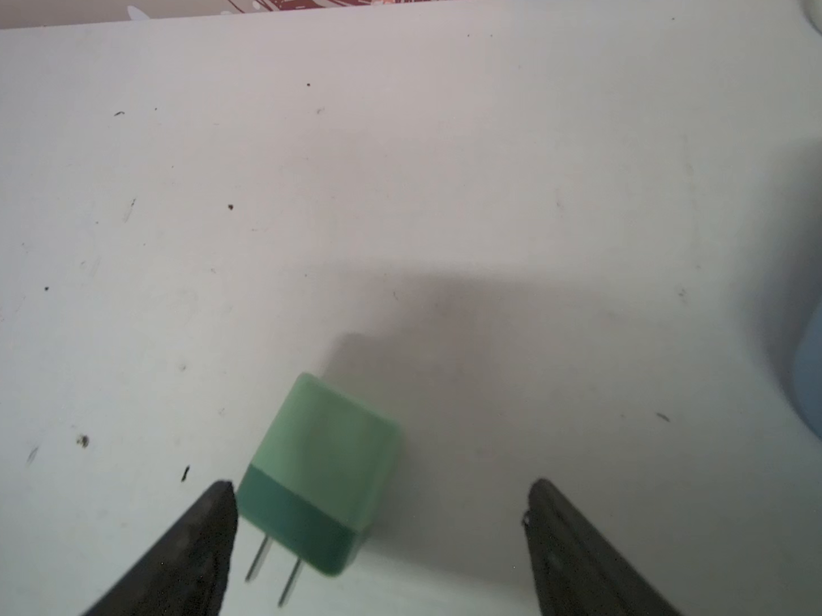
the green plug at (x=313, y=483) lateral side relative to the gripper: left
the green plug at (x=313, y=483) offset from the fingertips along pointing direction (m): 0.019
